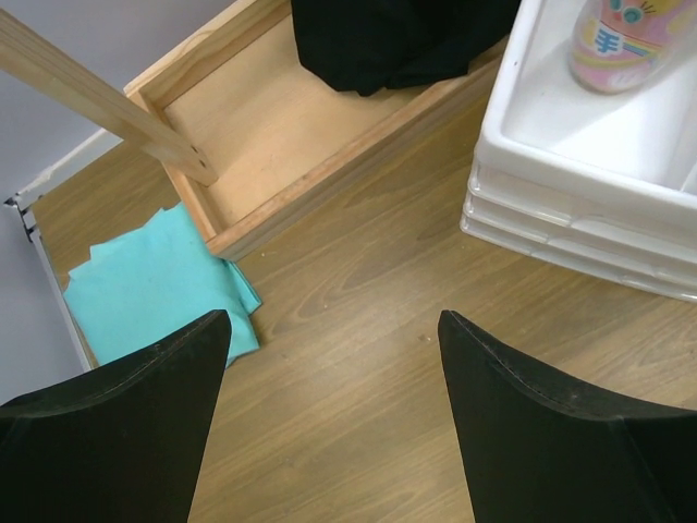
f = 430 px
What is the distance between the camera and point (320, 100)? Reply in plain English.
48.9 centimeters.
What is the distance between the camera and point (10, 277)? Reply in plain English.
53.2 centimeters.
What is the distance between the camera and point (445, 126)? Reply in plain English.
46.0 centimeters.
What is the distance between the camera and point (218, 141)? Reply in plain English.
50.9 centimeters.
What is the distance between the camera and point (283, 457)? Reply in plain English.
45.1 centimeters.
